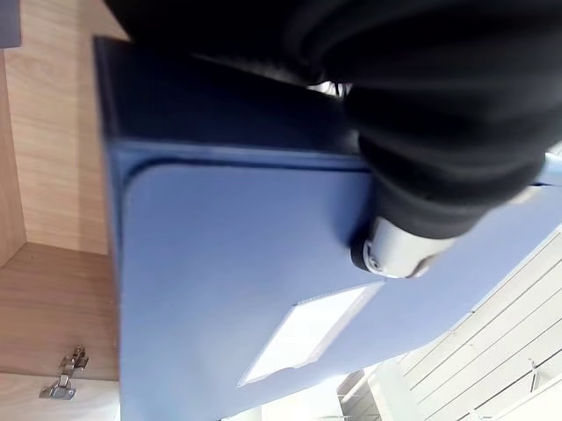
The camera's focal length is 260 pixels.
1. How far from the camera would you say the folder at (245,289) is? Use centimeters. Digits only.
9
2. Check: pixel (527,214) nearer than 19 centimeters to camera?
yes
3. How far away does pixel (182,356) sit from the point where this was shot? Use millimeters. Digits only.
114
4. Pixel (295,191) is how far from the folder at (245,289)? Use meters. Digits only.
0.04
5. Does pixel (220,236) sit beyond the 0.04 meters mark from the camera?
yes
